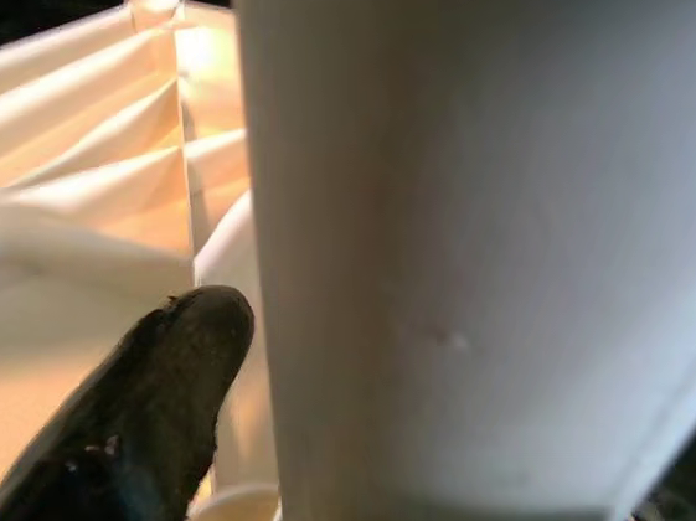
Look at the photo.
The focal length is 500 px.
- Tell me the distance between the surface at (520,253) and the surface at (153,315). No need to be exact.
- 6 cm.
- distance camera the surface at (154,402)
No need to be exact.
- 6 cm.
- distance from camera to the surface at (344,151)? No need to be exact.
- 5 cm.
- Of the surface at (180,307) and the surface at (608,4), which is a longer way from the camera?
- The surface at (180,307).
- Tell me the distance between the camera and the surface at (520,253). No need to be exact.
- 4 cm.
